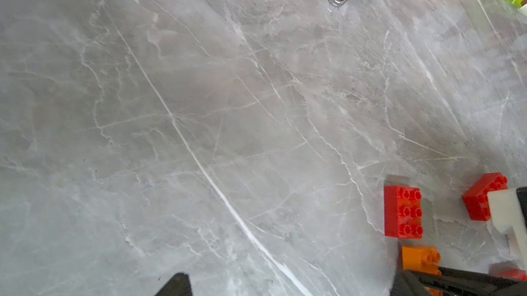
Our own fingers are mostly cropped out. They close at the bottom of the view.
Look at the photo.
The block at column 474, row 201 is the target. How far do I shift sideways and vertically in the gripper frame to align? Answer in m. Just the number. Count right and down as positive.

+0.224, +0.129

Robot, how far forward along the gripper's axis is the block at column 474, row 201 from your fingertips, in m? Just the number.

0.200

